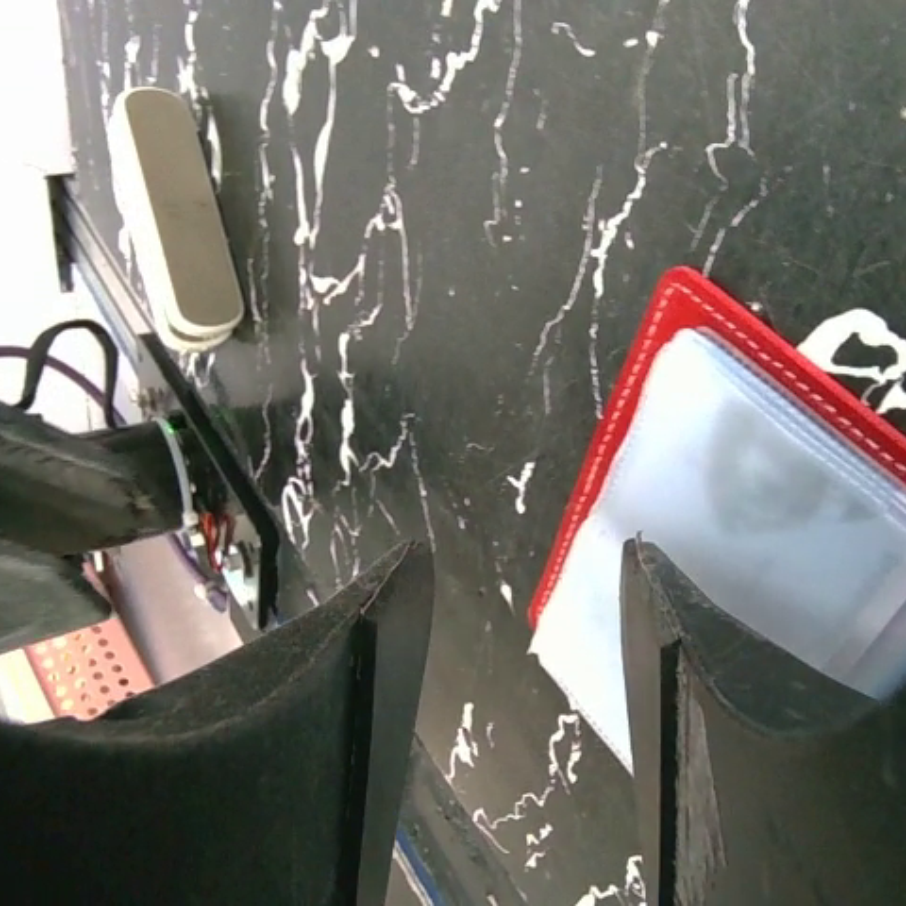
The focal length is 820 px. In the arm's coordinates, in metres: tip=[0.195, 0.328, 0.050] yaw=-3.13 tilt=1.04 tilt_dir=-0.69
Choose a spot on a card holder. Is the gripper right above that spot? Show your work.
Card holder: at (820, 527)
Going straight down, the gripper lands at: (631, 524)
Offset right in the image ≈ 0.041 m
Offset up in the image ≈ 0.011 m
Image right, in the arm's axes = (cos(yaw), sin(yaw)) = (cos(-3.13), sin(-3.13)) = (-1.000, -0.012)
Image up, in the arm's axes = (-sin(yaw), cos(yaw)) = (0.012, -1.000)
Move = offset right · image right + offset up · image up = 0.041 · (-1.000, -0.012) + 0.011 · (0.012, -1.000) = (-0.041, -0.011) m
Goal = tip + move = (0.195, 0.328) + (-0.041, -0.011) = (0.154, 0.317) m
Distance to move = √((-0.041)² + (-0.011)²) = 0.042 m
Lined up (within 0.02 m)? 0.042 ≥ 0.02, so no
